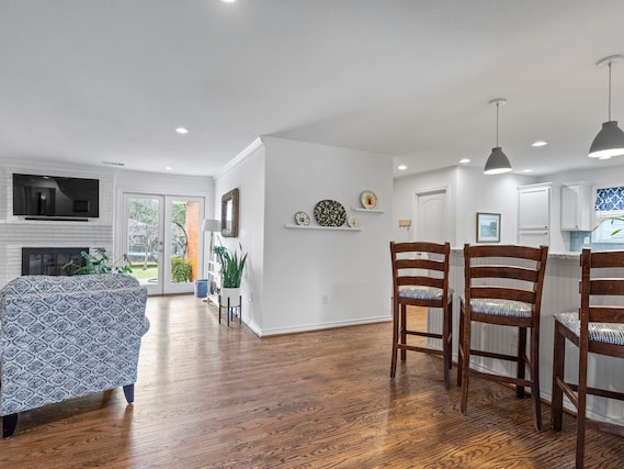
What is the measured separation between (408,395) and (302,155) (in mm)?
2852

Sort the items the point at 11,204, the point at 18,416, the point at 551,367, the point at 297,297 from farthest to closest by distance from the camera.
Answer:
the point at 11,204 > the point at 297,297 > the point at 551,367 > the point at 18,416

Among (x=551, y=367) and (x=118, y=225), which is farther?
(x=118, y=225)

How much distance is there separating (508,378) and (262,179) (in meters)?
3.03

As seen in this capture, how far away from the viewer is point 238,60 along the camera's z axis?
225cm

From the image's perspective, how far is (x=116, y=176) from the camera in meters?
6.07

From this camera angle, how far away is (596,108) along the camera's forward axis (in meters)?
3.12

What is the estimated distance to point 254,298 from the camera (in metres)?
4.20

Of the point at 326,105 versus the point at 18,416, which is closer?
the point at 18,416

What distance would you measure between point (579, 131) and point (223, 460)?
4586mm

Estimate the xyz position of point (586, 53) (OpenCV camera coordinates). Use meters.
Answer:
(1.70, -1.12, 2.18)

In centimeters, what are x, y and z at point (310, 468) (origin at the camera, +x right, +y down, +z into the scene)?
(-1, 119, 172)

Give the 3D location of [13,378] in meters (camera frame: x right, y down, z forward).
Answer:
(-1.69, 0.81, 1.85)

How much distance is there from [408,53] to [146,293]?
2.32 metres

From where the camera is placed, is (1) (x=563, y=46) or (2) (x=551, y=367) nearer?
(1) (x=563, y=46)

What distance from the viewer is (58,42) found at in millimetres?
2007

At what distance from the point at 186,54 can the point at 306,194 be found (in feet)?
7.54

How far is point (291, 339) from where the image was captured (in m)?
3.85

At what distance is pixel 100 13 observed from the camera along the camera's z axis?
1748mm

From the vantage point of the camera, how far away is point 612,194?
5.61 metres

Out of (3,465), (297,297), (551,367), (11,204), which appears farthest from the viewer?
(11,204)

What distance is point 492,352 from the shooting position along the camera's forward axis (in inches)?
114

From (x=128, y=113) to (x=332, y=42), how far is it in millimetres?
2257
